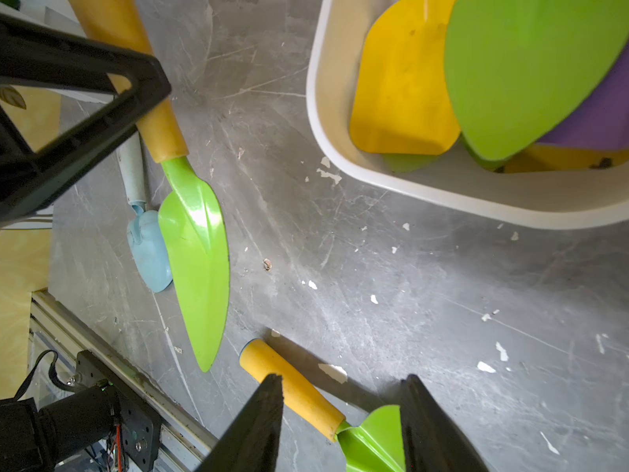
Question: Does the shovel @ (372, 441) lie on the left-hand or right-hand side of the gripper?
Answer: right

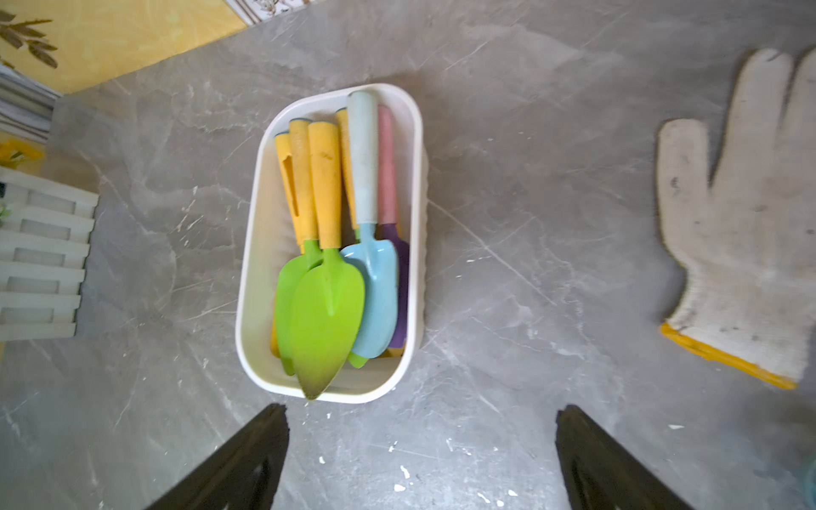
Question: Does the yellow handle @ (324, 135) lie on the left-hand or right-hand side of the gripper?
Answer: left

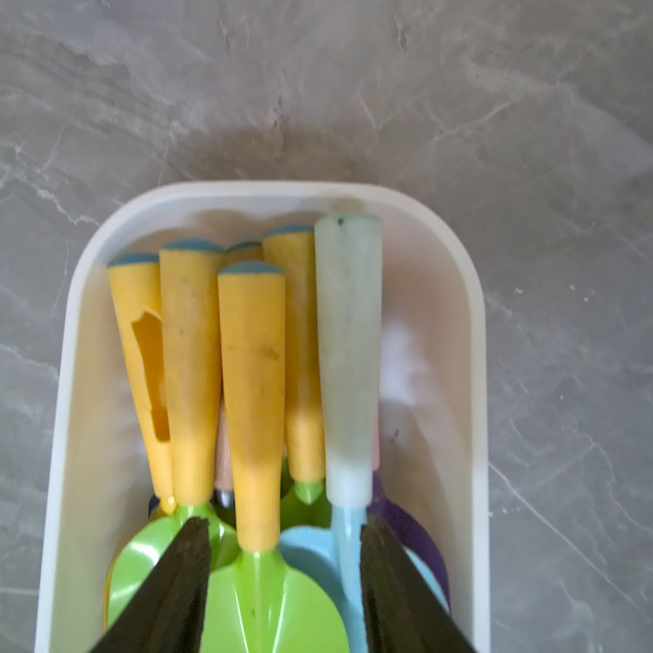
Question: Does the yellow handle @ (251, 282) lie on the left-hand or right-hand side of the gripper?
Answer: left

